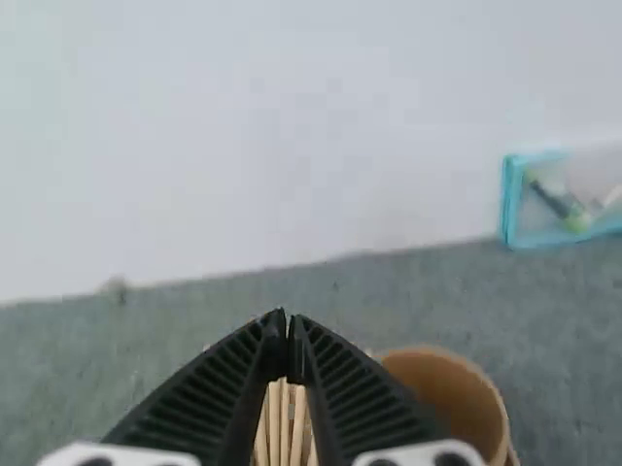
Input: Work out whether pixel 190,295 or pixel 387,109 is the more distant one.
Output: pixel 190,295
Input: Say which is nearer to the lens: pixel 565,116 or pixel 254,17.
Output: pixel 254,17
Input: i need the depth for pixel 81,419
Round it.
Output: 17 inches
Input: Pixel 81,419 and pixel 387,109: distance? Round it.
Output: 17 inches
